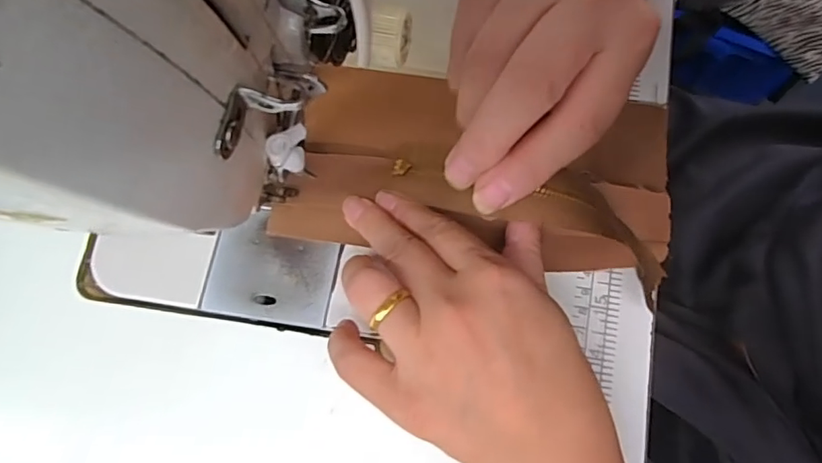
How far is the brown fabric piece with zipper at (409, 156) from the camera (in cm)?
28.3
